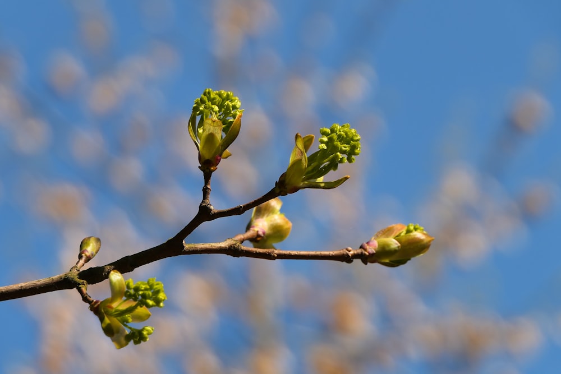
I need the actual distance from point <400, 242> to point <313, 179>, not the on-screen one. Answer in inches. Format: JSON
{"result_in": 1.4}
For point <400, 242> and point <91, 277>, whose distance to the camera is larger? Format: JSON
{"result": "point <400, 242>"}
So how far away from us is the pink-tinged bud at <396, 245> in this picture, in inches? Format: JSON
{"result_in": 10.4}
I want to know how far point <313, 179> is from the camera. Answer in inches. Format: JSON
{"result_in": 9.9}
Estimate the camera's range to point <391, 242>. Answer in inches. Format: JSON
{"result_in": 10.4}
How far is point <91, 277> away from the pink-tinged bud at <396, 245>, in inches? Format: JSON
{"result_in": 3.4}
